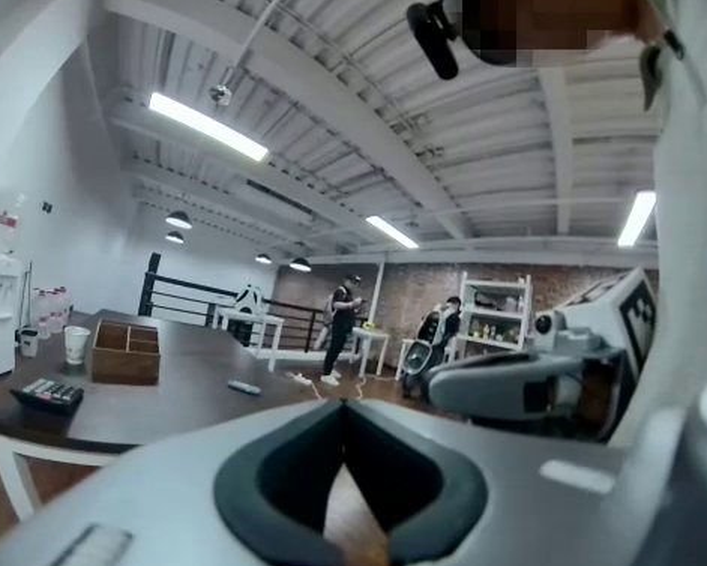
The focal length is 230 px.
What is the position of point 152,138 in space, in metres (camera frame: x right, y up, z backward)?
(-3.016, 2.265, -2.404)

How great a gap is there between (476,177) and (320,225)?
3.242m

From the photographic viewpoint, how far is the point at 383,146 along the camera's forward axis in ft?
6.907

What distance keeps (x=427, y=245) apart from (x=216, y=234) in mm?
4817

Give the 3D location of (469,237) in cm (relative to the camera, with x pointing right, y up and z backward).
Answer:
(204.6, 80.6, -379.3)

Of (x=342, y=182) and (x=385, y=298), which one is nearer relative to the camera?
(x=342, y=182)

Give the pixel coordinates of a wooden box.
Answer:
[126,352]

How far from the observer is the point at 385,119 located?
2.007 m

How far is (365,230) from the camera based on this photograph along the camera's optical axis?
4533 millimetres

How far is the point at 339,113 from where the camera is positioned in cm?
170.1

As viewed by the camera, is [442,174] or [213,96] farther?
[442,174]

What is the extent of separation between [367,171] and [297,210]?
5.147ft

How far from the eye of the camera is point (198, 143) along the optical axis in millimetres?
2319

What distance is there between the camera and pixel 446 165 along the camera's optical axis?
2.498 m

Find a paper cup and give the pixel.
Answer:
[78,344]

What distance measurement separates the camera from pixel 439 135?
6.793 feet

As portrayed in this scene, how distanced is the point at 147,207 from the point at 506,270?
25.469 feet

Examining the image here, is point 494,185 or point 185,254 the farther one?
point 185,254

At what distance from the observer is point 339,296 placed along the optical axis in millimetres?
3182
